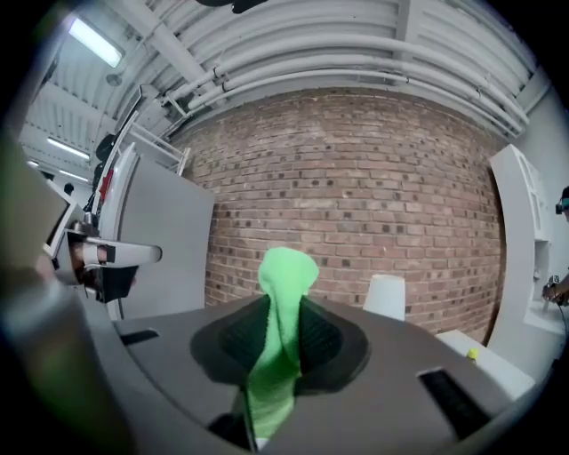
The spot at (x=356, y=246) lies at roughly 61 centimeters from the camera.
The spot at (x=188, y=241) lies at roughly 61 centimeters from the camera.
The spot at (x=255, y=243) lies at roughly 75 centimeters from the camera.
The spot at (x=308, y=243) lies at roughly 67 centimeters from the camera.
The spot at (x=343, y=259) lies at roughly 61 centimeters from the camera.
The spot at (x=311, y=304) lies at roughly 9 centimeters from the camera.
